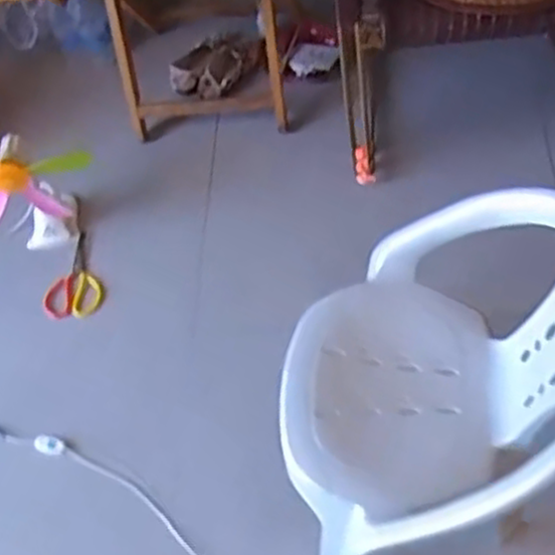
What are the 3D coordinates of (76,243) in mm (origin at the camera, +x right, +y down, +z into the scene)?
(-425, -75, 1664)

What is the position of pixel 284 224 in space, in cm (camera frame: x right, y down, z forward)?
(1.6, -12.0, 170.6)

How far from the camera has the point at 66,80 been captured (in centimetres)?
205.1

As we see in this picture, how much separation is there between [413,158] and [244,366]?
1.907 feet

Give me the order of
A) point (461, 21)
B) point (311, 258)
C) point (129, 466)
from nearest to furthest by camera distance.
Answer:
point (461, 21)
point (129, 466)
point (311, 258)

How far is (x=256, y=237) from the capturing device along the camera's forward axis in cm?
168.0

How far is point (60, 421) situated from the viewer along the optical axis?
143.6 centimetres

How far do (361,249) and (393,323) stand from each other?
565 mm

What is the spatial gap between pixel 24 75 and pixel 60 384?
957 mm

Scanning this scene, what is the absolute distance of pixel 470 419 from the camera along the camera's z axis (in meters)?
1.05

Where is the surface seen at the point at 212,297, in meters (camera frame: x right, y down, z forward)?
(-0.134, 0.039, 1.629)

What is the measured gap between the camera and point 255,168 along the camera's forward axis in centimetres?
173.7

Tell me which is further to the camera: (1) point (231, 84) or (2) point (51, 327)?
(1) point (231, 84)

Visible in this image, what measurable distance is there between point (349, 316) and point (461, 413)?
0.706ft

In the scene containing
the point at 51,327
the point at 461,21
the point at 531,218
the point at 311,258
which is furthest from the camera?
the point at 311,258

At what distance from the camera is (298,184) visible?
173.0 cm

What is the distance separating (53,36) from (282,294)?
0.91 metres

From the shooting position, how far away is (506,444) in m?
1.01

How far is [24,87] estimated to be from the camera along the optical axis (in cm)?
204.8

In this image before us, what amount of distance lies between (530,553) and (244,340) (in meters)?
0.68

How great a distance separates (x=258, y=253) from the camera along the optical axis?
1.69m

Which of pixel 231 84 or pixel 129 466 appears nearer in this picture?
pixel 129 466

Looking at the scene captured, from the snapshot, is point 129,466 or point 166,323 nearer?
point 129,466
